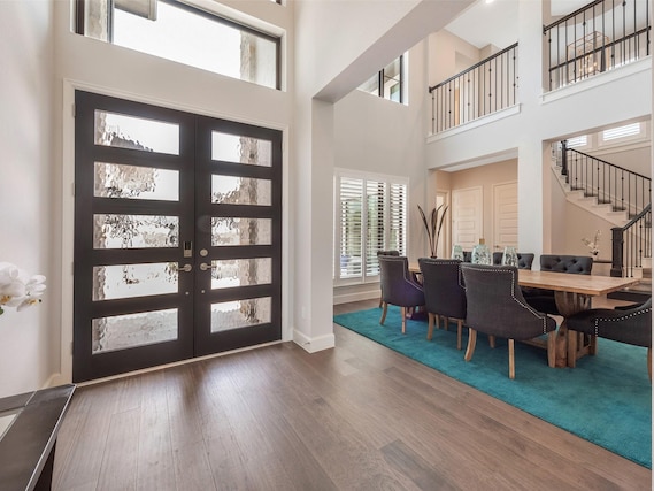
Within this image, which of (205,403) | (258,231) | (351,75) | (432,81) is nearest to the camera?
(205,403)

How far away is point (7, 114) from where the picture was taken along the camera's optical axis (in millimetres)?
1661

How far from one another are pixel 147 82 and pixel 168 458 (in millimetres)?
2837

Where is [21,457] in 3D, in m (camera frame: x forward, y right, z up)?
(0.84, -0.84, -0.58)

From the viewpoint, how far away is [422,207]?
614cm

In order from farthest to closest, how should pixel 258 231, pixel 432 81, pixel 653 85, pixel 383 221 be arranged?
pixel 432 81 > pixel 383 221 > pixel 258 231 > pixel 653 85

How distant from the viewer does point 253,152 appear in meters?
3.13

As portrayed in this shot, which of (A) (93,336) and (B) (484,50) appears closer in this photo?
(A) (93,336)

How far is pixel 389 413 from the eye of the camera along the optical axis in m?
2.00

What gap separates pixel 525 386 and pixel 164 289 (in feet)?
10.2

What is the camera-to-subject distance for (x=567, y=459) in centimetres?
156

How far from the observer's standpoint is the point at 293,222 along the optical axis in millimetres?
3296

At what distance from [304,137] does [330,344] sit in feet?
7.14

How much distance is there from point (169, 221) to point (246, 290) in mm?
973

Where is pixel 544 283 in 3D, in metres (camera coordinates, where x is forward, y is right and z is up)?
(2.59, 1.90, -0.33)

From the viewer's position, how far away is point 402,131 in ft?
19.2

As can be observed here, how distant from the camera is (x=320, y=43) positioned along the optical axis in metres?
2.83

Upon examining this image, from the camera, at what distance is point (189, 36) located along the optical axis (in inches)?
115

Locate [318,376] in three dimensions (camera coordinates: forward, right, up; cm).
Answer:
(252, -7, -110)

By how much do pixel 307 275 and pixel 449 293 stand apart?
147 centimetres

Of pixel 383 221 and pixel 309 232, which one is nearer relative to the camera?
pixel 309 232

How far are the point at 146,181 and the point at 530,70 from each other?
578 cm

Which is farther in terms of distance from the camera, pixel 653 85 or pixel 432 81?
pixel 432 81
